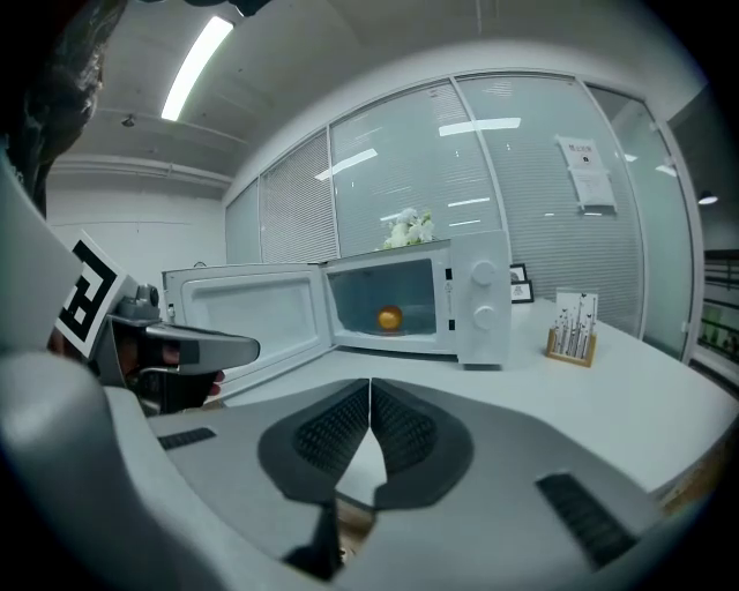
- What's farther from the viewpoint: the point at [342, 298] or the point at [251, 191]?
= point at [251, 191]
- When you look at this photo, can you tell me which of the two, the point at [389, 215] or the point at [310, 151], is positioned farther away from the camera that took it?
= point at [310, 151]
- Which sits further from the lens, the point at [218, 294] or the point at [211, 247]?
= point at [211, 247]
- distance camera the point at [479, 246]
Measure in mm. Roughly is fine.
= 263
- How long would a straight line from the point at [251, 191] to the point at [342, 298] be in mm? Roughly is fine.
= 2307
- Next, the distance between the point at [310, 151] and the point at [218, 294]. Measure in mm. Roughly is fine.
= 1683
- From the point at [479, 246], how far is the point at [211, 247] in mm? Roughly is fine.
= 3216
